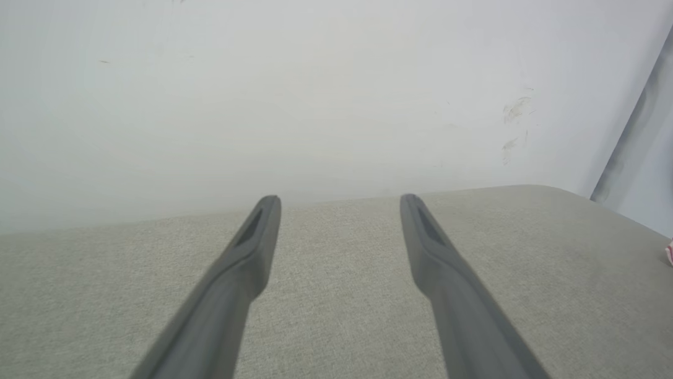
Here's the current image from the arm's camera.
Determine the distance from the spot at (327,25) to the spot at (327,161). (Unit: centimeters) 24.7cm
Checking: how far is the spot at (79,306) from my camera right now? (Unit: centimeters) 24.3cm
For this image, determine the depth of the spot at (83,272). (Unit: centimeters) 27.9cm
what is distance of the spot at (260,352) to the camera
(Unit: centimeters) 21.8cm
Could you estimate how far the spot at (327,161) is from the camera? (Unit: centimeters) 61.7cm
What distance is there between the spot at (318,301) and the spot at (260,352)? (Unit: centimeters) 6.1cm
